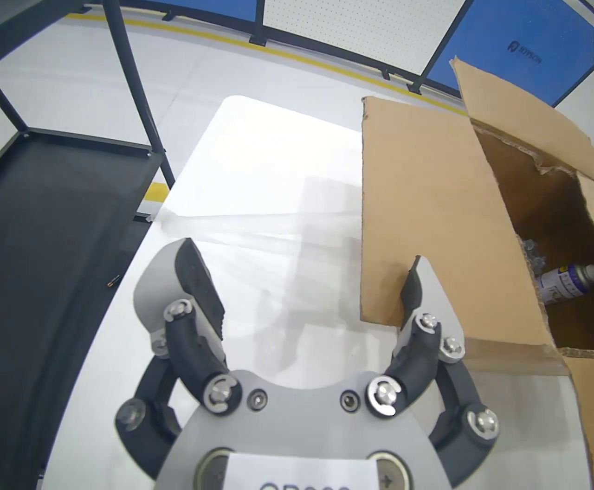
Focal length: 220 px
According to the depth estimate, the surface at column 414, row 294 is 9.9 centimeters from the camera.
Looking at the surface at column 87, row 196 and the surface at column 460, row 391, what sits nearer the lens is the surface at column 460, row 391.
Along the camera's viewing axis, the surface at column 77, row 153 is 50.8 centimeters out.
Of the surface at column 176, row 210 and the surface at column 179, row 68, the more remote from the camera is the surface at column 179, row 68.
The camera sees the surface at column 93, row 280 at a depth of 39.4 centimeters.
